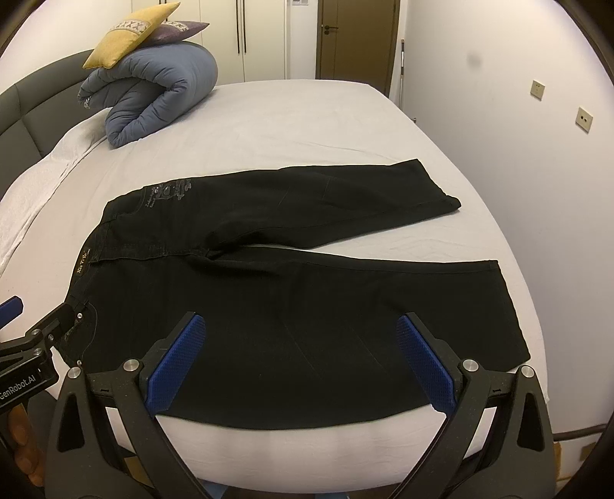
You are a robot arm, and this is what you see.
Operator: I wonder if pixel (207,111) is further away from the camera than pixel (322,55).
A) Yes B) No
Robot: B
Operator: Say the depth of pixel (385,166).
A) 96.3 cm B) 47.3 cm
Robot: B
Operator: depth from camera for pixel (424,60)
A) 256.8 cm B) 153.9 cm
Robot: B
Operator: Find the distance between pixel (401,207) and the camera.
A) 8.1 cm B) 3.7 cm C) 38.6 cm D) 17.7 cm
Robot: C
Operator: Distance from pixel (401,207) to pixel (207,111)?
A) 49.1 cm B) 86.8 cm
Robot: B
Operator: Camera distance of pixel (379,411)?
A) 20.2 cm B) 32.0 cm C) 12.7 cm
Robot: A
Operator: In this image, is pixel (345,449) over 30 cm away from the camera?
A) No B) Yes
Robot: A
